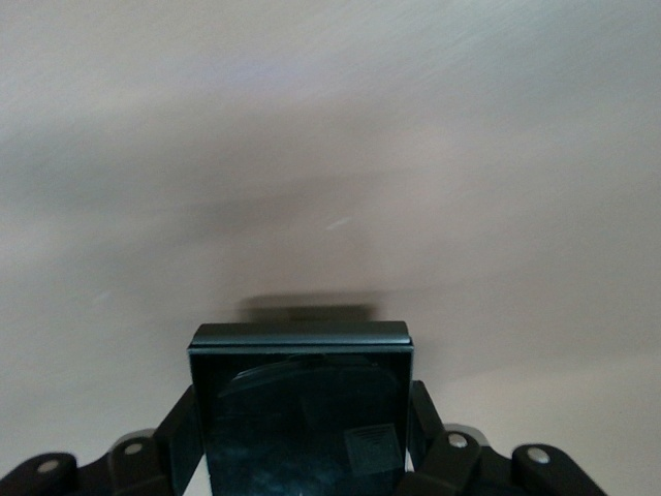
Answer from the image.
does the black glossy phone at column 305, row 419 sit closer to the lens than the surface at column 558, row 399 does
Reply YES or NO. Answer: YES
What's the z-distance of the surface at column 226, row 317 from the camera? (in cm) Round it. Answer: 16 cm
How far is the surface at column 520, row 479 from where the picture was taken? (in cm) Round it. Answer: 10 cm
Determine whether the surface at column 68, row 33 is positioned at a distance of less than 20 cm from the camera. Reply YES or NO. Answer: YES
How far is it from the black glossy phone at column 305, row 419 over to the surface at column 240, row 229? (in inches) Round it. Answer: 3 in
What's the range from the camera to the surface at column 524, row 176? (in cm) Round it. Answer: 14 cm
